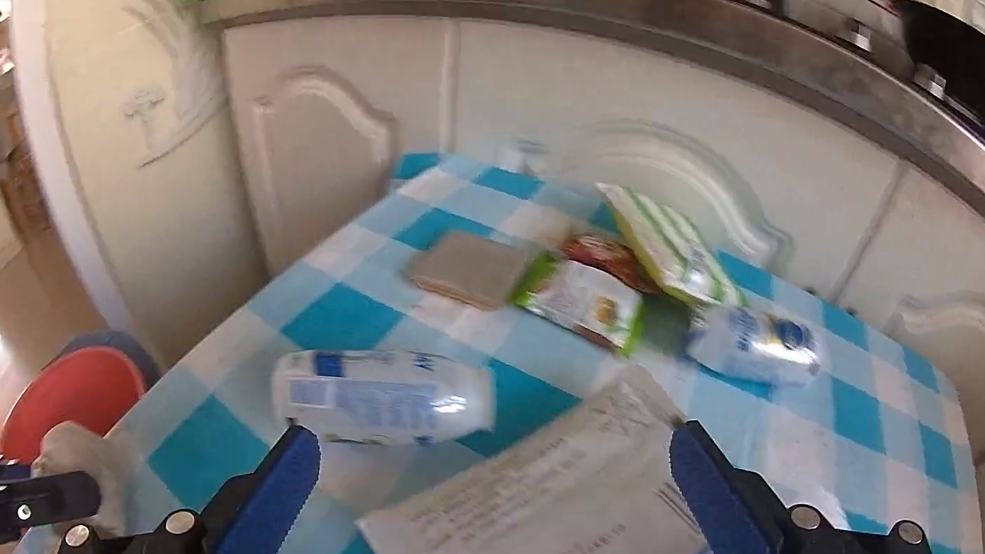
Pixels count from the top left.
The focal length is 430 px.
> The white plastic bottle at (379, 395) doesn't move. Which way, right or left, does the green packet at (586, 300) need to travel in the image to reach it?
Left.
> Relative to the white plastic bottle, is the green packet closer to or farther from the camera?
Farther.
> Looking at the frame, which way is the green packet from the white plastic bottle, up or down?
Up.
